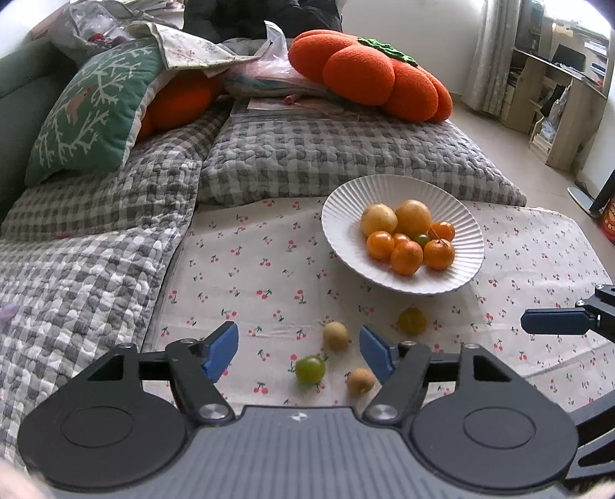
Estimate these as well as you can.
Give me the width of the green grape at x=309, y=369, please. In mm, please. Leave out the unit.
29

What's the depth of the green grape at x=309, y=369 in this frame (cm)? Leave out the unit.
24.7

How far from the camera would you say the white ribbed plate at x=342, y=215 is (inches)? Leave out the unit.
14.2

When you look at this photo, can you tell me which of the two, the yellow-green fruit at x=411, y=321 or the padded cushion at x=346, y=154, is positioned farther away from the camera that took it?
padded cushion

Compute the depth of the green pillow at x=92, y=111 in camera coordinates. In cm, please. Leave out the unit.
32.9

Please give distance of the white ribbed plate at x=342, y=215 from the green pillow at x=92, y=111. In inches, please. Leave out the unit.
17.1

